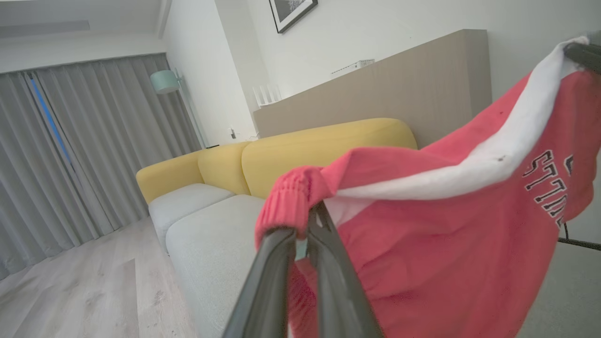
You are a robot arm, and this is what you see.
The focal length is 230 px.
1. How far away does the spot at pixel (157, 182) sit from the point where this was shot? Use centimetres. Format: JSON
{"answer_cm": 241.6}
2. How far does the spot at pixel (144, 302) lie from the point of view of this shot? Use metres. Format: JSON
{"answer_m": 1.280}
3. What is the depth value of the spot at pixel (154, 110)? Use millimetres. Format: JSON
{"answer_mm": 3090}
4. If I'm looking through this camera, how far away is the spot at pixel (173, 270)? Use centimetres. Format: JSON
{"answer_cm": 153.0}
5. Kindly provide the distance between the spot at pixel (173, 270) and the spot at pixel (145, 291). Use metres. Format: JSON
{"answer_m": 0.198}
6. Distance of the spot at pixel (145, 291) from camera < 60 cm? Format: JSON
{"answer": false}
